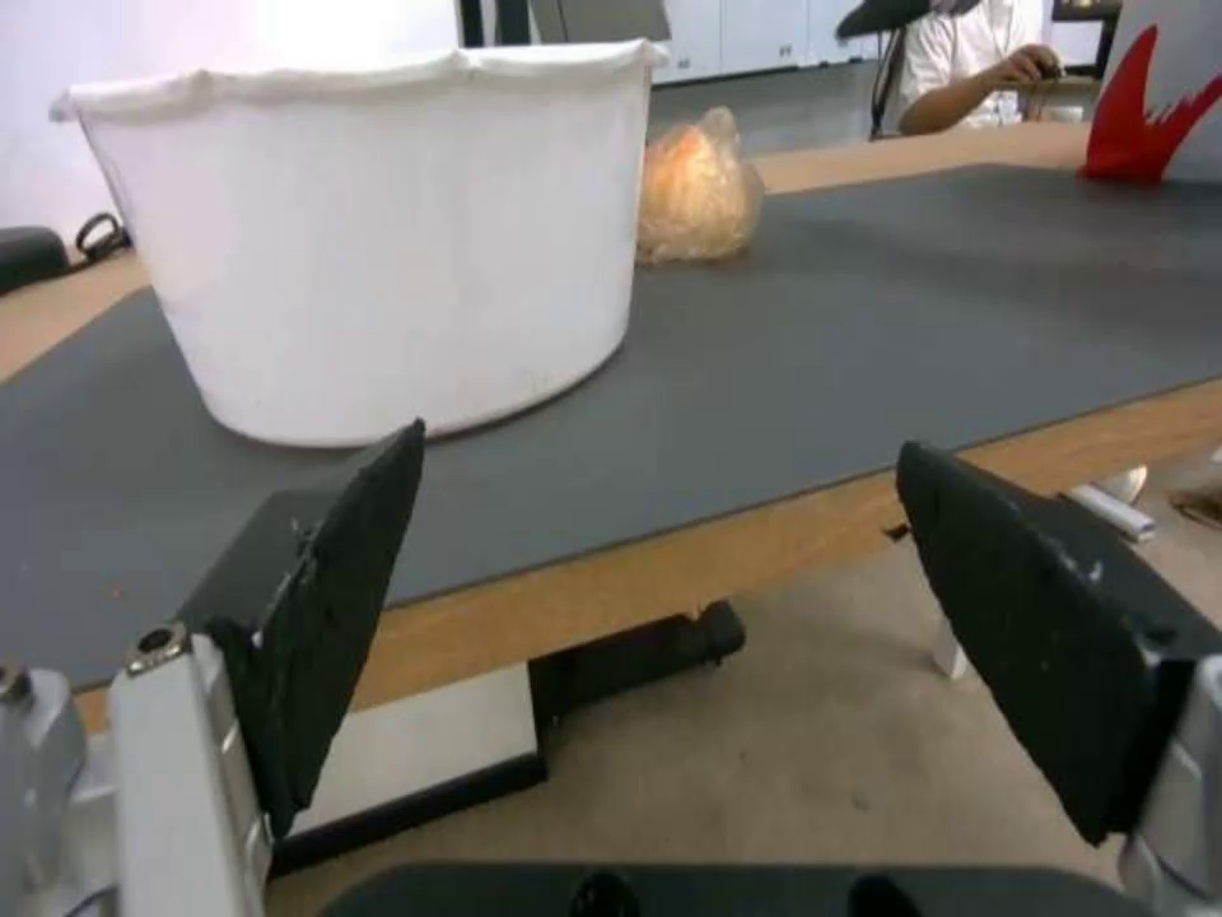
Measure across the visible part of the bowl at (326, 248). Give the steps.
Physical size: about 19.8 cm
Endpoints: (138, 254), (634, 239)
Size in the image = sqrt((634 - 138)^2 + (254 - 239)^2) = 496 px
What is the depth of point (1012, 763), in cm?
110.4
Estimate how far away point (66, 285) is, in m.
0.516
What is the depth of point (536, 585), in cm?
20.4
